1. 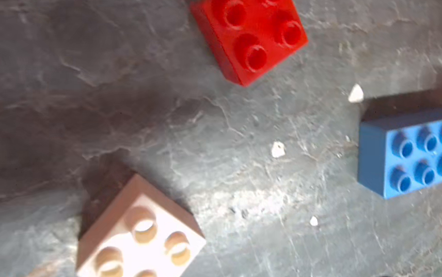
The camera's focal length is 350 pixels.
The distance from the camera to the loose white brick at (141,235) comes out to 13 cm.
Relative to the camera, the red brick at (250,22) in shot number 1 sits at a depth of 12 cm.
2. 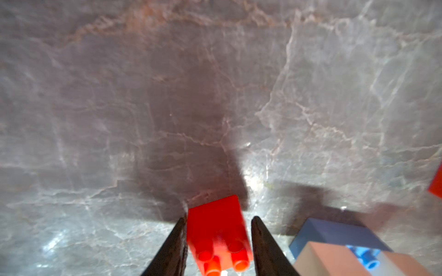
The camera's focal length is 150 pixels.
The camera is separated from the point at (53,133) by 7 cm.
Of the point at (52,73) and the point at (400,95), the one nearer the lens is the point at (52,73).
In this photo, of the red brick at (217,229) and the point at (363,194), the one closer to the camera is the red brick at (217,229).
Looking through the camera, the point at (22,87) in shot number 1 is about 12 cm away.
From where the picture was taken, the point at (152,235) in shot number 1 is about 13 cm away.
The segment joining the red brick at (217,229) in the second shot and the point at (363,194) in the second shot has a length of 11 cm.
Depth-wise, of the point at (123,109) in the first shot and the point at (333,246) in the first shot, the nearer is the point at (123,109) in the first shot.
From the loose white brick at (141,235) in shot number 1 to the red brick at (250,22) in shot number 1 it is 8 cm.
